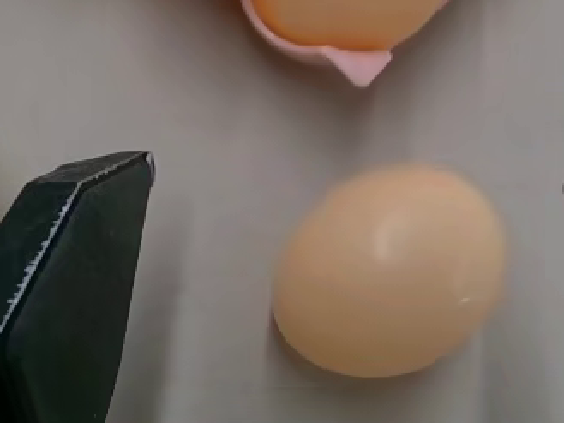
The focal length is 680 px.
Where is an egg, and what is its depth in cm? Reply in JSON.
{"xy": [391, 269], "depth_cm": 11.2}
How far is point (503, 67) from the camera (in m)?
0.183
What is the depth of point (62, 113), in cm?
13.8
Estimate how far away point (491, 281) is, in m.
0.119
